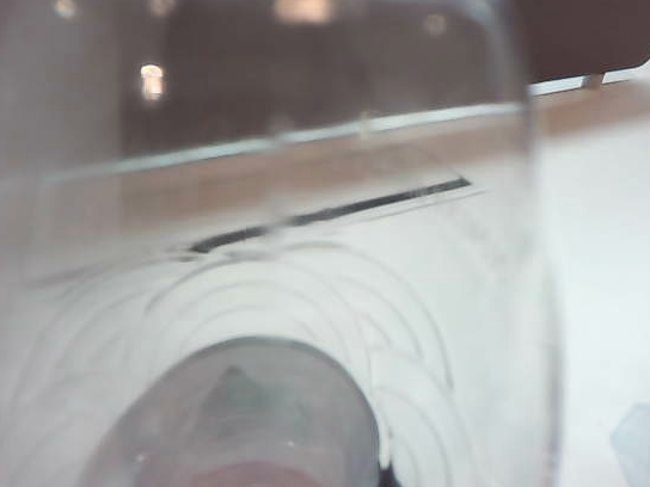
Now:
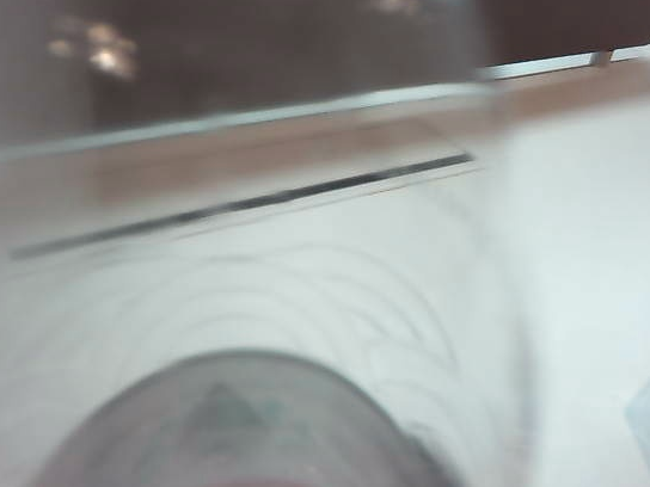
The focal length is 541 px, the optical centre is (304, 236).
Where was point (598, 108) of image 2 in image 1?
[591, 131]
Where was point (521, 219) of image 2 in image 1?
[515, 245]
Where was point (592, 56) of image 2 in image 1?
[583, 79]
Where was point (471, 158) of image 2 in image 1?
[469, 182]
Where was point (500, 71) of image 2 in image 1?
hidden
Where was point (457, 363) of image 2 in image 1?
[452, 390]
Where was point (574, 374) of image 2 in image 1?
[562, 401]
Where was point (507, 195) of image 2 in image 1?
[502, 221]
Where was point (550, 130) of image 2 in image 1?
[544, 155]
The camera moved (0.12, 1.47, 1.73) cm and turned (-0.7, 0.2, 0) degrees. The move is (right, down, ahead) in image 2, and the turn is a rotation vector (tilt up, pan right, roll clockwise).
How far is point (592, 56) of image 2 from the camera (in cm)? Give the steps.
In image 1: (583, 79)
Lens distortion: small
Corrected for the turn = (583, 79) rotated by (0.7, -0.2, 0) degrees = (582, 72)
Shift in y = 72 − 56 = 16 px
Pixels from centre = 72 − 236 = -164 px
Depth = (focal length × move down − pixels from centre × move ahead) / shift = (541 × 1.47 − (-164) × 1.73) / 16 = (795.27 − (-283.72)) / 16 = 1078.99 / 16 = 67.4 cm
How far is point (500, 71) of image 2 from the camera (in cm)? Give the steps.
In image 1: hidden, so can't triangulate
Estimated depth ≈ 61.7 cm
